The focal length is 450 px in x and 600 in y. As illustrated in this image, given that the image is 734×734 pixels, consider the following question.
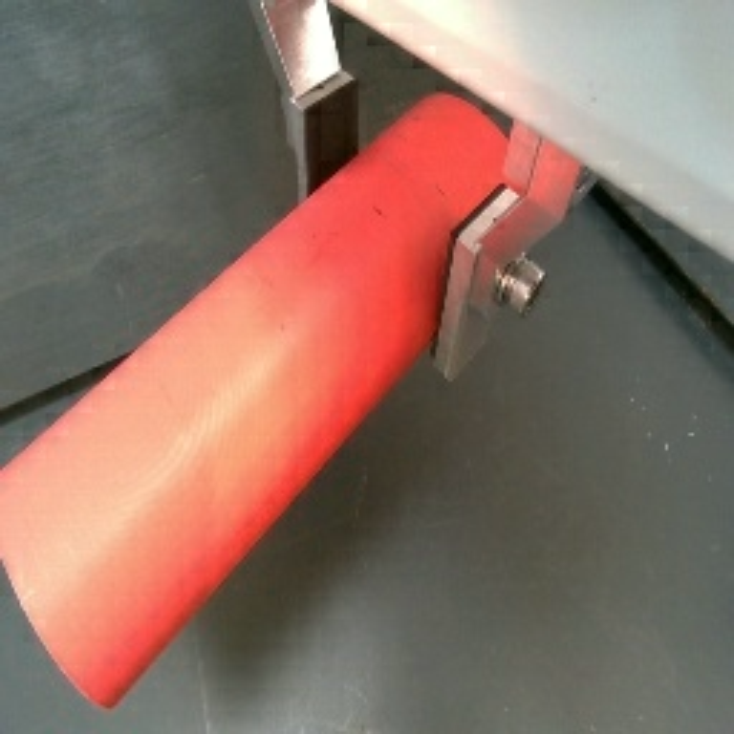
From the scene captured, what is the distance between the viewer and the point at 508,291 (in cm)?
11.2

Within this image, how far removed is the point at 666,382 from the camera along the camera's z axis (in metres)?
0.199

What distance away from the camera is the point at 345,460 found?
0.634 ft

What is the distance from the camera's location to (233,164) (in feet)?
0.719

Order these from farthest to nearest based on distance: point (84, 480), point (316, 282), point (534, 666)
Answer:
1. point (534, 666)
2. point (316, 282)
3. point (84, 480)

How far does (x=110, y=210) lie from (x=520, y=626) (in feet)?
0.721

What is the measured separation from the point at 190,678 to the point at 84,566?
3.11 inches

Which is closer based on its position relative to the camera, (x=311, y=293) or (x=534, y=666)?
(x=311, y=293)

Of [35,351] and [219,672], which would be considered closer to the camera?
[219,672]

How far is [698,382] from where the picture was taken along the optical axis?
0.198 m

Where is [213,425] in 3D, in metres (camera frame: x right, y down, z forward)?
(-0.035, 0.010, 0.108)

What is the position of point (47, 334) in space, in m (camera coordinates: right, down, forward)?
(-0.146, -0.013, 0.209)

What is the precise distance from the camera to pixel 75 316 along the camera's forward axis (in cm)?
21.1

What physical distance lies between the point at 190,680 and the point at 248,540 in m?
0.071

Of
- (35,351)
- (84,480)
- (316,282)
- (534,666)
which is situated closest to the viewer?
(84,480)

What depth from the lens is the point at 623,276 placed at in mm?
231

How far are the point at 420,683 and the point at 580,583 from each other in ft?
0.214

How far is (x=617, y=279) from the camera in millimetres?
230

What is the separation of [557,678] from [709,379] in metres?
0.127

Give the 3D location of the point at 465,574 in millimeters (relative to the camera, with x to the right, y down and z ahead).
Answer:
(40, 57, 167)

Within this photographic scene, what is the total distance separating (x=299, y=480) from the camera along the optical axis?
0.123 meters

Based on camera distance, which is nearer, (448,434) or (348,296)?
(348,296)

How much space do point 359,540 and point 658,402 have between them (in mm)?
138
